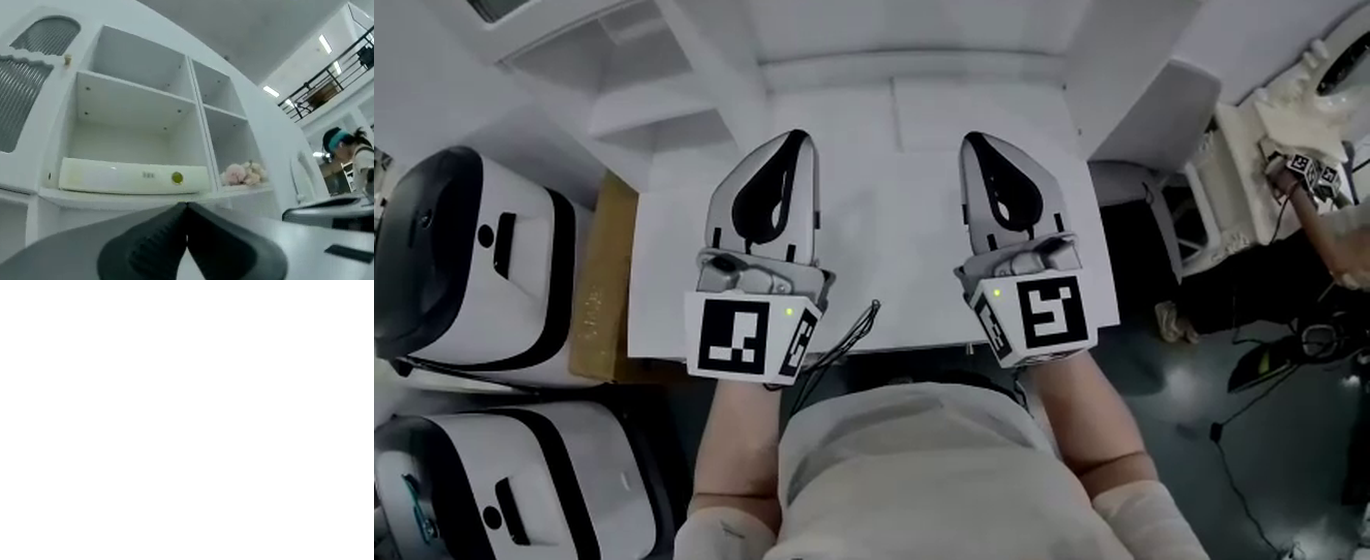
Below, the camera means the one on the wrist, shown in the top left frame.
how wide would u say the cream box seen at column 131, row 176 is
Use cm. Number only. 6.2
